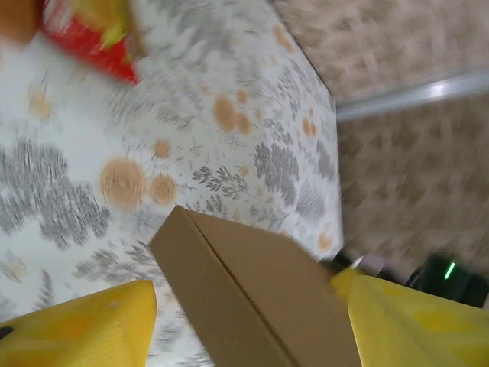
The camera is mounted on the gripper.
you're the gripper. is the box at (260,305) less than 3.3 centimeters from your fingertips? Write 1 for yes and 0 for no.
0

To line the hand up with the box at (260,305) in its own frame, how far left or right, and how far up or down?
The sideways and vertical offset from the gripper's axis to the box at (260,305) is 1 centimeter right and 6 centimeters down.

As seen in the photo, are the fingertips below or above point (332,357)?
In the photo, the fingertips are above point (332,357).

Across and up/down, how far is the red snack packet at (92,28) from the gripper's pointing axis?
The gripper should go 11 centimeters left and 8 centimeters up.

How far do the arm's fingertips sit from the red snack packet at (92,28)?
Around 21 centimeters, I'd say.

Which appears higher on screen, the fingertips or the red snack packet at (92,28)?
The red snack packet at (92,28) is higher in the picture.

